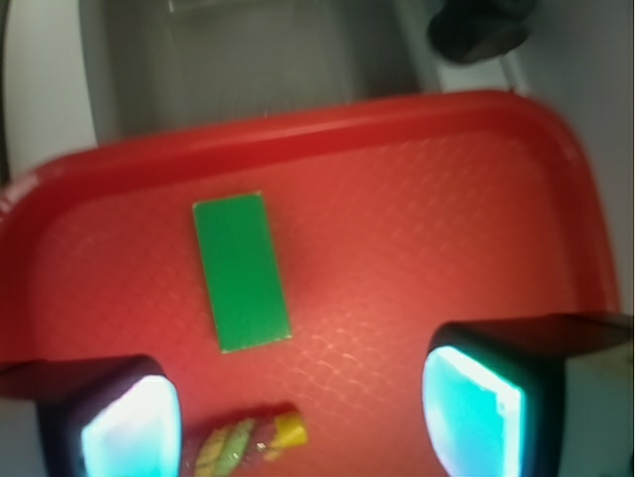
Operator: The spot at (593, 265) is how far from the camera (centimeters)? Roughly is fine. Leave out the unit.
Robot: 16
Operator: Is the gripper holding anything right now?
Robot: No, nothing is between its fingers
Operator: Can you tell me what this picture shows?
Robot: A gripper with two glowing cyan-tipped fingers is over a red tray holding a green rectangular block and a small striped item with a yellow end.
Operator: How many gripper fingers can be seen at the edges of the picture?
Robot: Two
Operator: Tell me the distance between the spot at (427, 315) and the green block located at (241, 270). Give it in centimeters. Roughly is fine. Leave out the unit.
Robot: 9
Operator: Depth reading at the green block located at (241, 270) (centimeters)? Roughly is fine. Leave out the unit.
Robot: 13
